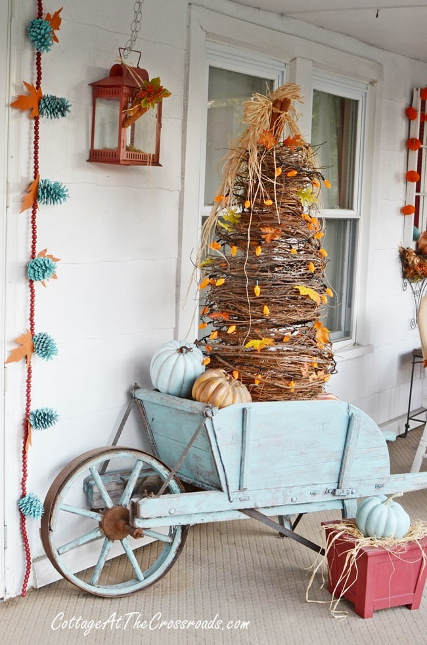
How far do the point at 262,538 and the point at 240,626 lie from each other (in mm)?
700

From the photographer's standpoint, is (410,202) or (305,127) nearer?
(305,127)

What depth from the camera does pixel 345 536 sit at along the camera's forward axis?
2.59 m

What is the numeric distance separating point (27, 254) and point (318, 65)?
2.05 m

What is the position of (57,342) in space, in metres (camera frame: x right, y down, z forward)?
(-0.56, 0.07, 2.62)

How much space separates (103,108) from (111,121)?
0.05m

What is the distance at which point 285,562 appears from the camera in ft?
9.71

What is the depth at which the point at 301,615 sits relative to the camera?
101 inches

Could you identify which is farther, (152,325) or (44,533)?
(152,325)

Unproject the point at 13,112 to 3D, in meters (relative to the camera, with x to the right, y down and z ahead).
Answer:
(-0.65, -0.68, 2.37)

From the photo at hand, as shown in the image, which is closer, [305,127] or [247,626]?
[247,626]

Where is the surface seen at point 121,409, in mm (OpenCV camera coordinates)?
(-363, 341, 2875)

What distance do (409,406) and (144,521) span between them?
8.61 ft

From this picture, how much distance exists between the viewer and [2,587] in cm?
254

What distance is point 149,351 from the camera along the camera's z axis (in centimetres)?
297

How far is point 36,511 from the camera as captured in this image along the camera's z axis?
8.31ft

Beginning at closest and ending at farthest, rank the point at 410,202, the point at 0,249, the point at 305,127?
the point at 0,249 < the point at 305,127 < the point at 410,202

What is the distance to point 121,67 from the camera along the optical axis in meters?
2.52

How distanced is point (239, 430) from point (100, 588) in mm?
757

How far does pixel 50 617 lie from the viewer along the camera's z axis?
2484 mm

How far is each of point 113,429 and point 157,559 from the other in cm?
54

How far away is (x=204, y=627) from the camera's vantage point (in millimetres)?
2475

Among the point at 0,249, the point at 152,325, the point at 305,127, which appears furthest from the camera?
the point at 305,127
